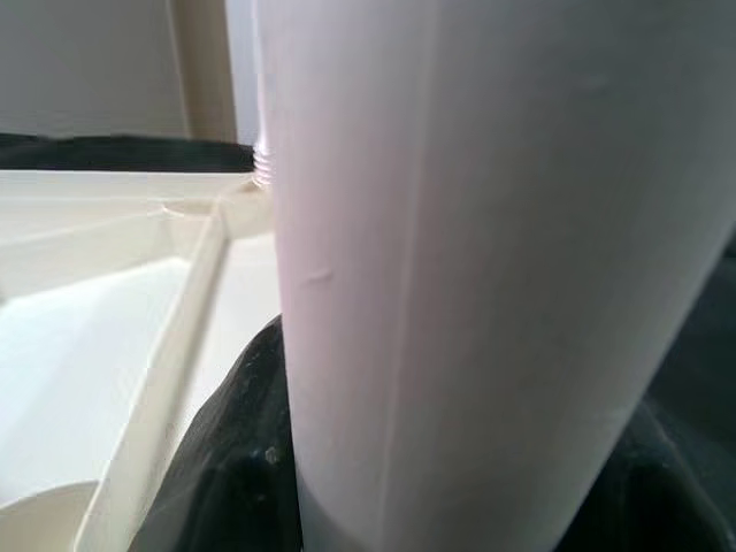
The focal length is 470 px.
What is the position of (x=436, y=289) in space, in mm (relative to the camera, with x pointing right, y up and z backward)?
(8, -2, -51)

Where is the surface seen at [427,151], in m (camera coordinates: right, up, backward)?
(0.006, 0.012, -0.046)

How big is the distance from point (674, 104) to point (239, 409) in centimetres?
6.0

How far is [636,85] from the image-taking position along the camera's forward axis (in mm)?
42

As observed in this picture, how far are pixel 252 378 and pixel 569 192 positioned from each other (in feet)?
0.157

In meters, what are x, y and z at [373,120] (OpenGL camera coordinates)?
(0.001, 0.015, -0.046)

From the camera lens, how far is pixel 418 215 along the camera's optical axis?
0.158ft

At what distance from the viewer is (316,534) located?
6.2 cm

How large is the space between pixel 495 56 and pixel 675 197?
0.96 inches

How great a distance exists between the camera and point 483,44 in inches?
1.61

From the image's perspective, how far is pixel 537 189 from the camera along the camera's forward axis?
4.5cm

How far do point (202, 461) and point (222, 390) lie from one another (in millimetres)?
12

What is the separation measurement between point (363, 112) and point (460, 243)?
0.017m

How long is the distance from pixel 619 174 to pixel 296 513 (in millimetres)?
55

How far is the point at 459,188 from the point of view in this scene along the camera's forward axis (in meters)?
0.046

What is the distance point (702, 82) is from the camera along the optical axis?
0.043 meters

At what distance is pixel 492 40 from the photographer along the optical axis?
4.1 cm

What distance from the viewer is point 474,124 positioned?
0.143 ft
